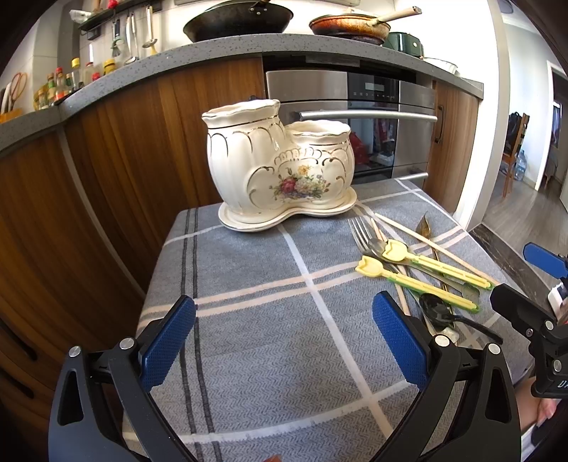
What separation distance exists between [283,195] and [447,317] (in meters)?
0.210

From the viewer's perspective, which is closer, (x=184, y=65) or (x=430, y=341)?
(x=430, y=341)

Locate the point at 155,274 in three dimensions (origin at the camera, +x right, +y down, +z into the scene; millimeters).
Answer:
(-156, 48, 230)

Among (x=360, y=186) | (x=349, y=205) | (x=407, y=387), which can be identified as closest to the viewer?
(x=407, y=387)

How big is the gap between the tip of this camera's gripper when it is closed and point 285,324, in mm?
61

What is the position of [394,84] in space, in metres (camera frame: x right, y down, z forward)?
(0.314, -0.426, 0.452)

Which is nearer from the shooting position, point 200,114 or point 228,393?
point 228,393

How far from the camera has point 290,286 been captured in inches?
8.16

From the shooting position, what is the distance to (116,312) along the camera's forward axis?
1.307ft

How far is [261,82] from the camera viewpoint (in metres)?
0.372

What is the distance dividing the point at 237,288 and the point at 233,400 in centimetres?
11.0

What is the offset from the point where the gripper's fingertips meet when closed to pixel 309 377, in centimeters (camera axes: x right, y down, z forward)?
(1.9, 7.0, 0.6)

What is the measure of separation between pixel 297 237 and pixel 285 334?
0.124 metres

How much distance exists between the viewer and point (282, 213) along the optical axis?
266 millimetres

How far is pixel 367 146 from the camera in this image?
1.810 feet

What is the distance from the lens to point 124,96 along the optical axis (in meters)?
0.279

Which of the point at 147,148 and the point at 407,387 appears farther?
the point at 147,148

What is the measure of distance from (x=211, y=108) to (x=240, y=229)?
0.293 metres

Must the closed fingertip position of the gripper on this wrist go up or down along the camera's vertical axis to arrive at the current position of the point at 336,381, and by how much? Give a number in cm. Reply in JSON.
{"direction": "down", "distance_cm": 7.2}

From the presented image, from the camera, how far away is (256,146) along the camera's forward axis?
19.6 cm

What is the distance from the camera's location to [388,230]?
258 mm

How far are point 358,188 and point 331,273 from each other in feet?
0.629

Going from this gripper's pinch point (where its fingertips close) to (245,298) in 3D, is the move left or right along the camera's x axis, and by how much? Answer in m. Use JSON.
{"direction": "left", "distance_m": 0.037}

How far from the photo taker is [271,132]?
20.0 cm

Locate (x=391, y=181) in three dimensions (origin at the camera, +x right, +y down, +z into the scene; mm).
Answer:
(199, -98, 362)

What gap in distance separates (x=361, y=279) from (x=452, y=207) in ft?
3.684

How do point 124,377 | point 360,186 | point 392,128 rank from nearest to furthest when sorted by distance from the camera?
point 124,377 → point 360,186 → point 392,128
